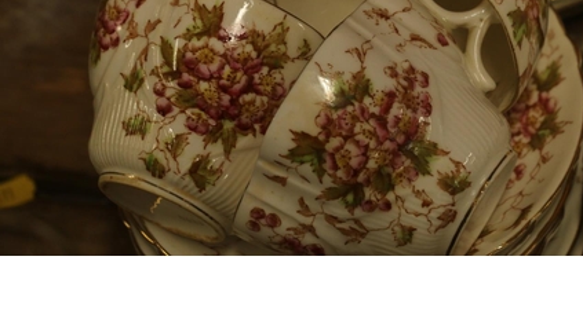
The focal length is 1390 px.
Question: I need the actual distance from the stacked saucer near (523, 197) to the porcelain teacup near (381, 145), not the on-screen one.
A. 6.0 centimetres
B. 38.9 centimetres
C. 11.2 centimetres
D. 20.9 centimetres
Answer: A

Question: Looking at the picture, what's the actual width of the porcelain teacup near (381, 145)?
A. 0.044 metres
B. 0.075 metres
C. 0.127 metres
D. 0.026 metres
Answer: B

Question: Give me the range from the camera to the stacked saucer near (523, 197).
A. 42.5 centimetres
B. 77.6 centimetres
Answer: A

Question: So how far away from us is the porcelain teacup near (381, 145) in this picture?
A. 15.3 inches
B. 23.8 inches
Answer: A

